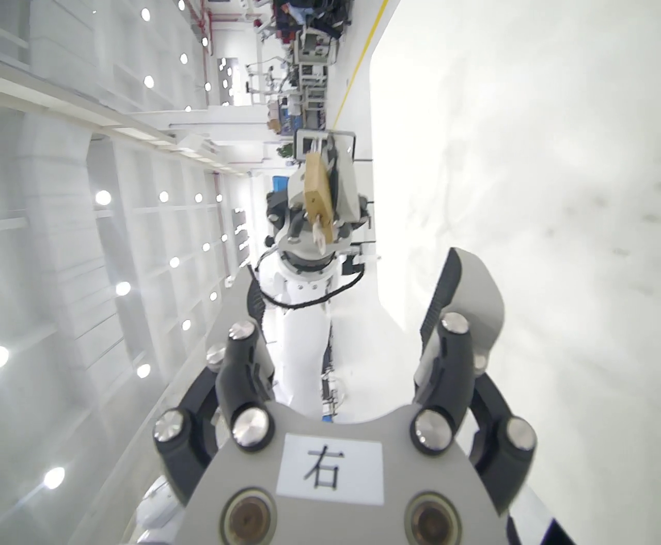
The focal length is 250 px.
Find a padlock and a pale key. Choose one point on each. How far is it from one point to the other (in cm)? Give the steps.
Padlock: pixel (316, 188), depth ≈ 13.5 cm
Pale key: pixel (320, 235), depth ≈ 15.0 cm
Gap in the image plane ≈ 2.4 cm
Depth gap = 15.0 - 13.5 = 1.5 cm
Straight-line distance = sqrt(gap in the image plane^2 + depth gap^2) = sqrt(2.4^2 + 1.5^2) = 2.8 cm
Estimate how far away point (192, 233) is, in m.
4.742
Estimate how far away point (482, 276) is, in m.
0.095
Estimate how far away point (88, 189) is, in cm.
266.9
